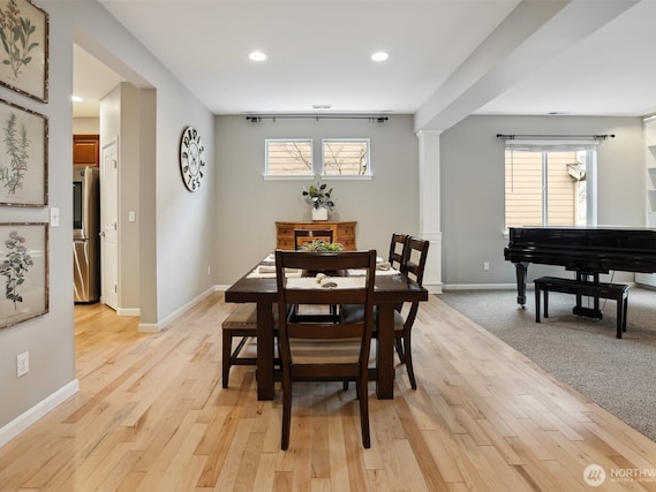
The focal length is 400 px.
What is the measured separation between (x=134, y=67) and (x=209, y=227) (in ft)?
8.80

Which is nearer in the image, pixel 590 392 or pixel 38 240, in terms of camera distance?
pixel 38 240

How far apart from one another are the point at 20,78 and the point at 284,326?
181cm

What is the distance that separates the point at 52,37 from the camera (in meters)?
2.22

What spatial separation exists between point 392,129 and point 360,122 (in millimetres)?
497

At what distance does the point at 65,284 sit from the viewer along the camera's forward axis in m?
2.35

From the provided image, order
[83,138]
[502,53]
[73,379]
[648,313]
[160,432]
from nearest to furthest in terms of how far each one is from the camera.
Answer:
1. [160,432]
2. [73,379]
3. [502,53]
4. [648,313]
5. [83,138]

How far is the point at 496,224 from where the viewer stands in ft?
20.0

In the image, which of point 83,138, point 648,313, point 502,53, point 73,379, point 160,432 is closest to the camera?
point 160,432

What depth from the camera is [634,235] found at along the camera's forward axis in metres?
3.79

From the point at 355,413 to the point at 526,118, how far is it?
221 inches

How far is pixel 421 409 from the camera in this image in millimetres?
2225

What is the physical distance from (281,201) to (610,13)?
4.38 m

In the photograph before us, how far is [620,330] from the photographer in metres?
3.54

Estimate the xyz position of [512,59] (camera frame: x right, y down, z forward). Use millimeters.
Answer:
(1455, -1475, 3165)

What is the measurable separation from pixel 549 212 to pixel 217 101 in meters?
5.14

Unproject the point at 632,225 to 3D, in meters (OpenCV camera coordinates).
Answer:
(4.64, -0.32, 6.15)

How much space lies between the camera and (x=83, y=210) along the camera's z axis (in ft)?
15.7

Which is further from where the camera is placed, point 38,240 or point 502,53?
point 502,53

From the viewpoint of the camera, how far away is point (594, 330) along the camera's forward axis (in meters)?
3.83

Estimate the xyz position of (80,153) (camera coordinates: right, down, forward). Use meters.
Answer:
(-3.32, -1.23, 5.25)

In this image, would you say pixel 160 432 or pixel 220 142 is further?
pixel 220 142

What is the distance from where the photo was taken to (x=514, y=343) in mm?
3436
